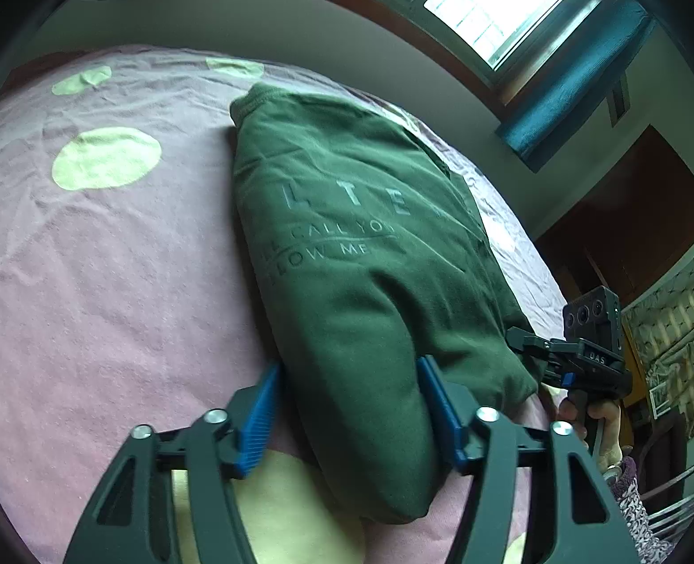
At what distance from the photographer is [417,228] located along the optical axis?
0.488 feet

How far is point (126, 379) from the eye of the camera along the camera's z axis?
0.09 m

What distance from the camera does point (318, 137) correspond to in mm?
182

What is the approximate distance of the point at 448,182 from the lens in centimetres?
21.0

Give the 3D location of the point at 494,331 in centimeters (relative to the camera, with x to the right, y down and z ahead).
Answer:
(9.0, 3.0, 14.7)

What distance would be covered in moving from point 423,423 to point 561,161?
1.86m

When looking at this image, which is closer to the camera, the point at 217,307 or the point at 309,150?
the point at 217,307

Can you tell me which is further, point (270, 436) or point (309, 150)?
point (309, 150)

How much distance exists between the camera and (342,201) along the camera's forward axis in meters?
0.14

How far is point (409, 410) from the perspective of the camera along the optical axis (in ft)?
0.28

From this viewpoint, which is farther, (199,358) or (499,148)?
(499,148)

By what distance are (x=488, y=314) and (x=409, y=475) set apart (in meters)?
0.11

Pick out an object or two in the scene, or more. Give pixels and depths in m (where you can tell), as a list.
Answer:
- pink sheet (103, 262)
- dark green sweatshirt (347, 195): 0.140 m

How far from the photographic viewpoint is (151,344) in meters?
0.10

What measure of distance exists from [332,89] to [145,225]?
460mm

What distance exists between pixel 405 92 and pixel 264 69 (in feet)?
1.57

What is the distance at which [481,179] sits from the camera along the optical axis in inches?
25.23

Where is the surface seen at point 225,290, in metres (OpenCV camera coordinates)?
(-0.066, 0.004, 0.138)
